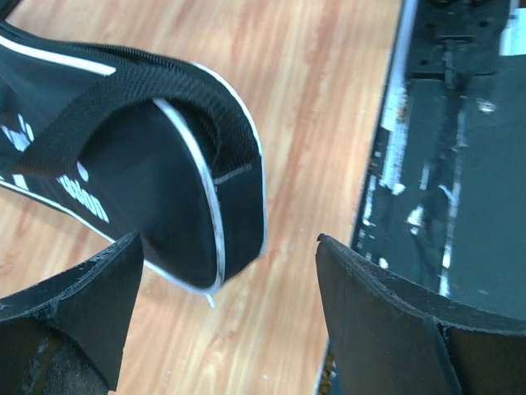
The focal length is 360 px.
Drag the bag at 107,127 horizontally toward the nearest side edge of the frame. Which of its sides is at the back, right or left?
A: left
B: right
=> B
To tow the strap at 140,82 toward the nearer side edge of the picture, do you pull it left?
A: yes
B: no
=> A
